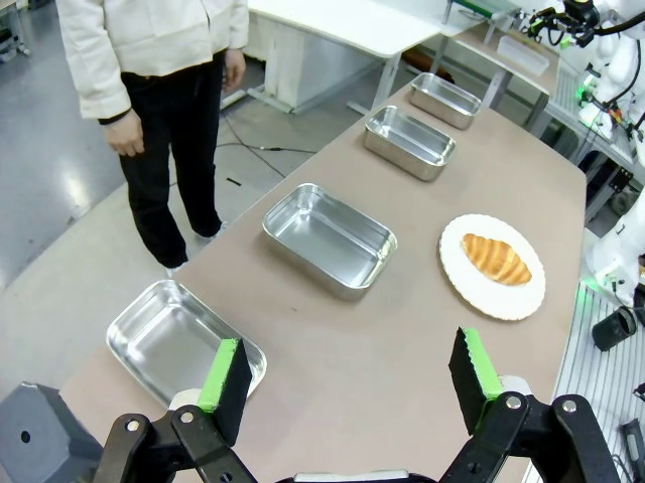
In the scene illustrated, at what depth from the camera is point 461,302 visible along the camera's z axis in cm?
56.4

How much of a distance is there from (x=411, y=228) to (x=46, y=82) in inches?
125.44

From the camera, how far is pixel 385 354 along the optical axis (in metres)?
0.493

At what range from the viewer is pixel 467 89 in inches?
110.30

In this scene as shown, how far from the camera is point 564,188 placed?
2.695 ft

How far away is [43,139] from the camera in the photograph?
181.6 cm

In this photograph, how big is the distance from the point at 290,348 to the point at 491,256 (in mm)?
370

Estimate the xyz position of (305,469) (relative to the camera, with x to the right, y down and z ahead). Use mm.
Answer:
(-20, 270, 387)

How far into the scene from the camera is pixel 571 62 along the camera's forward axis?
1942mm

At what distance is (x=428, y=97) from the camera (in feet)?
2.757

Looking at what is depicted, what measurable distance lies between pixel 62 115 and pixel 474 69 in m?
3.423

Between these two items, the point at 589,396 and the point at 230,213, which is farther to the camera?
the point at 230,213

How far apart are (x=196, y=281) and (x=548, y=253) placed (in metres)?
0.679

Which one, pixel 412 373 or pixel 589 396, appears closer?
pixel 412 373

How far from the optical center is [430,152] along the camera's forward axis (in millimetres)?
778

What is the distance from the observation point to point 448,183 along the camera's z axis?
2.392ft

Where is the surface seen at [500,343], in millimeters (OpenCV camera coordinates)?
(287, 156, 529)

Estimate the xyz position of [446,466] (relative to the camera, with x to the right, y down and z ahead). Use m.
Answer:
(0.167, 0.294, 0.409)

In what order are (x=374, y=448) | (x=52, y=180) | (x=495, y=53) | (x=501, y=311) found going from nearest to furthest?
(x=374, y=448) → (x=501, y=311) → (x=495, y=53) → (x=52, y=180)

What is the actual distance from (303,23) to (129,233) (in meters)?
1.225

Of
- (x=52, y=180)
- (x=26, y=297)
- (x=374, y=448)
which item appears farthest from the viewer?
(x=52, y=180)

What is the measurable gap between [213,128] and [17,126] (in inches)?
80.69
